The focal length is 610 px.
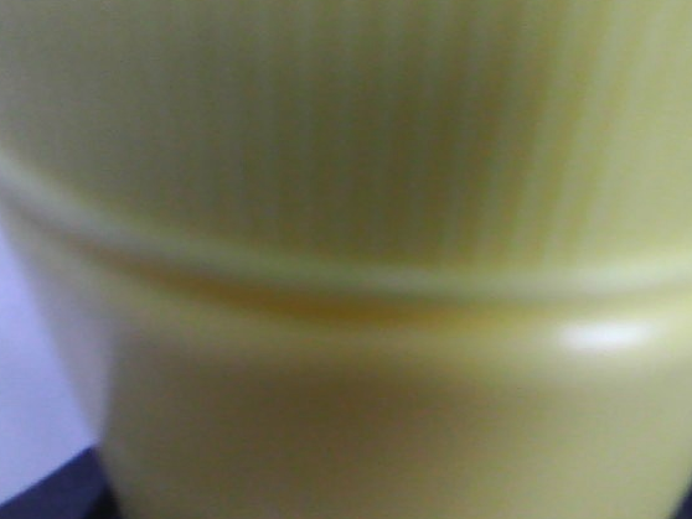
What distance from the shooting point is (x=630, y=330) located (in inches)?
7.76

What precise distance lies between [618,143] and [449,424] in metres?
0.097

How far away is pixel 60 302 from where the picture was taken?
190 mm

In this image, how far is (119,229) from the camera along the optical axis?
0.176m

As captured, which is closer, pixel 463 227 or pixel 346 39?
pixel 346 39

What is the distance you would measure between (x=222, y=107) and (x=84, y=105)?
3.8cm

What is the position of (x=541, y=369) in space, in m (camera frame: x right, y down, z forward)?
(0.028, 0.016, 0.087)

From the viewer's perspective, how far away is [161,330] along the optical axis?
9.0cm

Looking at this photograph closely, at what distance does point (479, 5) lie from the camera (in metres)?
0.124

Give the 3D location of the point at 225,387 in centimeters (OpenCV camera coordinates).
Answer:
(-1.6, 1.7, 8.0)

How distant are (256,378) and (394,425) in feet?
0.063

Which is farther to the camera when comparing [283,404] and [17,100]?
[17,100]

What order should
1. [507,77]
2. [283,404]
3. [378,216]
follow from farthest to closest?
[378,216]
[507,77]
[283,404]

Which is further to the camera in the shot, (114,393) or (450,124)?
(450,124)

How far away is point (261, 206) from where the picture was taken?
0.130 m

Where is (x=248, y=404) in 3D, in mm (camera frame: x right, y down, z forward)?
(-12, 18, 78)

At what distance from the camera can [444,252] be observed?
153 mm

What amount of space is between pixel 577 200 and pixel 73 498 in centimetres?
13.9

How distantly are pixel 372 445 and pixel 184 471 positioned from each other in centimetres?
2.4

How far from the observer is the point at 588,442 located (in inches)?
3.25

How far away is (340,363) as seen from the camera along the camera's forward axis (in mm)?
78

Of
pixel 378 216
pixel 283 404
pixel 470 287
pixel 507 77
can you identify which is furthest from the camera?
pixel 470 287

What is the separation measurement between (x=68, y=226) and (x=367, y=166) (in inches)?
4.51
